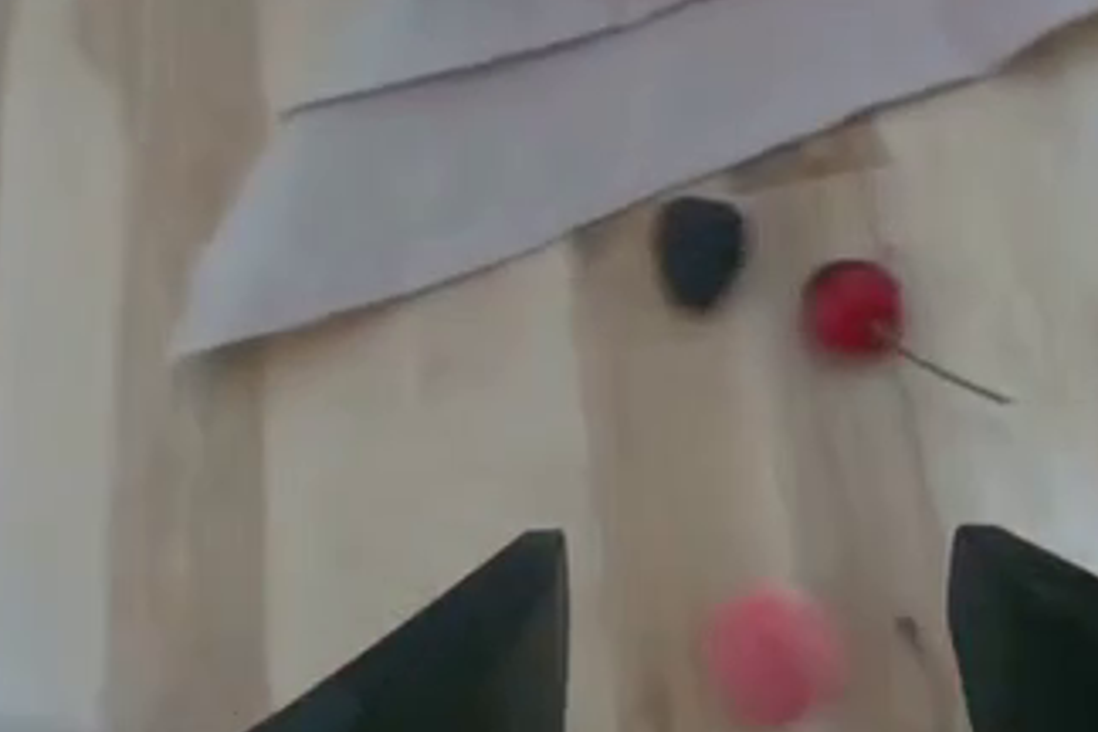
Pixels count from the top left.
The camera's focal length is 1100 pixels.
Q1. Can you estimate how wide the red cherry @ 852,289 actually is?
A1. Maybe 0.9 inches.

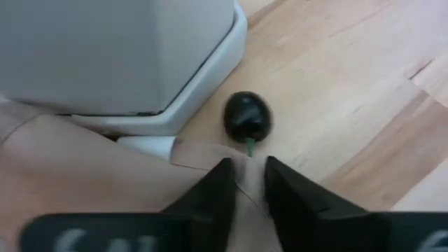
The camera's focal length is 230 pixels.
Q2. Can you estimate how wide the dark cherry actually is?
A2. Maybe 0.9 inches.

